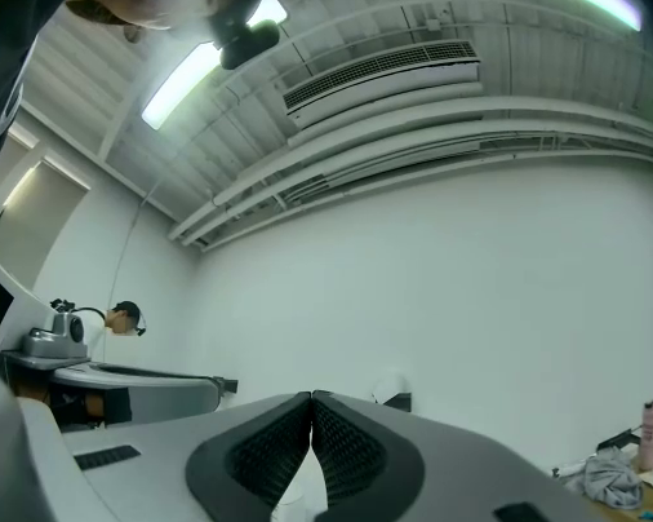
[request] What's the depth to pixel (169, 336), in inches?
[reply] 63.4 inches
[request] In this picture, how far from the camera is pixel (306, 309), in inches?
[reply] 47.5 inches
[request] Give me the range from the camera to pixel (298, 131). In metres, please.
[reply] 1.483 metres
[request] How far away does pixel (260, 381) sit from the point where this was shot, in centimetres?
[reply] 105.9 centimetres
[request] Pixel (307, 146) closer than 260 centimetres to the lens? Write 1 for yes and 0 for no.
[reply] 1
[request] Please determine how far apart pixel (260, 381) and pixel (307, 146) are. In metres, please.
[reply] 1.605 metres
